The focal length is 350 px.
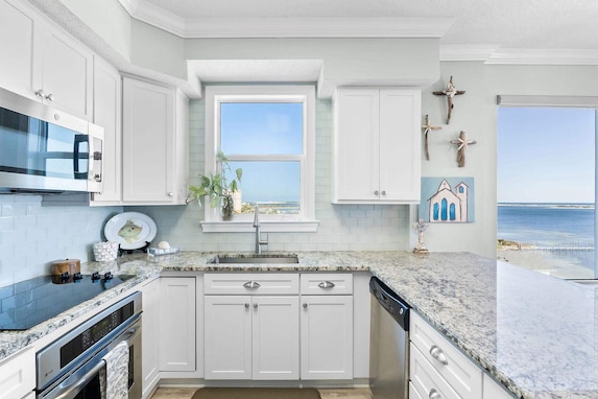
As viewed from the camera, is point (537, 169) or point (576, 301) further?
point (537, 169)

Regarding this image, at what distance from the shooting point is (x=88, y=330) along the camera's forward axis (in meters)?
1.51

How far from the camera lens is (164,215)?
302cm

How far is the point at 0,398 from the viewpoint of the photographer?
1057mm

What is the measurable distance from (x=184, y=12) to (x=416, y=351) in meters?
2.56

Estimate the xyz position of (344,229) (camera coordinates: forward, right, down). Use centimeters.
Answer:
(311, 40, 26)

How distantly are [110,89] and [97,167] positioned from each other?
68 centimetres

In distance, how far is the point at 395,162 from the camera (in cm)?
277

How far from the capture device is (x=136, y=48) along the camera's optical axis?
2.33 metres

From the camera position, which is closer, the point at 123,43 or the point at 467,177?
the point at 123,43

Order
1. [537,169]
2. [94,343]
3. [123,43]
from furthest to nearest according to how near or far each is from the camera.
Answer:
1. [537,169]
2. [123,43]
3. [94,343]

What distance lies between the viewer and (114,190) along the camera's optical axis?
2.38m

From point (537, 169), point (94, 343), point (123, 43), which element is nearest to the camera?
point (94, 343)

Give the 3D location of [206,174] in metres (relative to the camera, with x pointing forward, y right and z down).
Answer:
(3.06, -0.82, -0.22)

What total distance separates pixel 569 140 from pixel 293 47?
8.97 feet

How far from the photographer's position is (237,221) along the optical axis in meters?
3.05

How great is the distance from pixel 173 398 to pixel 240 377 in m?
0.46

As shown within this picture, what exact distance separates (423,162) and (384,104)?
0.65 metres

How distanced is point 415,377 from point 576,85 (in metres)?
3.05

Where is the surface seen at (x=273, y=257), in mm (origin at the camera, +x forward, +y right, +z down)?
(2926, -213, 486)

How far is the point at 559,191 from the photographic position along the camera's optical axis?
3340 mm

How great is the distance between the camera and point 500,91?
3114 millimetres

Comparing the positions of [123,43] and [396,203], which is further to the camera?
[396,203]
